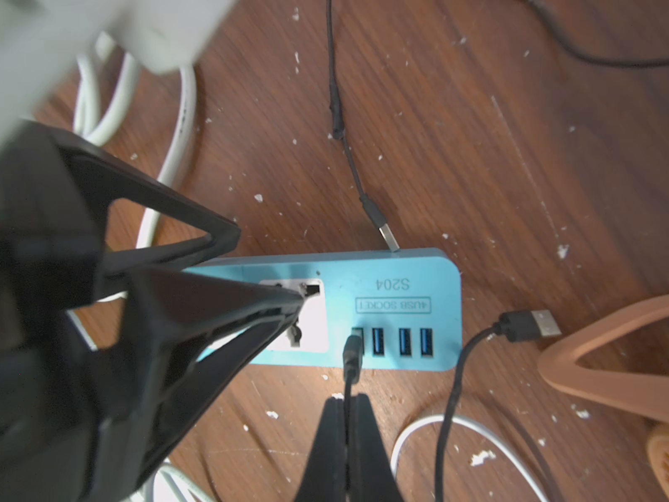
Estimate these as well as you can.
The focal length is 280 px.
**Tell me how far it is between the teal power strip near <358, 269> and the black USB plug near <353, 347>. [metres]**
0.031 m

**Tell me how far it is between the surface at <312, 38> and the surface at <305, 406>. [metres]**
0.200 m

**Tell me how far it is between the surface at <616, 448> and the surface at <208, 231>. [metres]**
0.232 m

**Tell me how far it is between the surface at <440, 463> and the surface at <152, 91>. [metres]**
0.261 m

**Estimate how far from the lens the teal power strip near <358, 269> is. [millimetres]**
125 mm

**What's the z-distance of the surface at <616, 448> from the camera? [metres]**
0.144 m

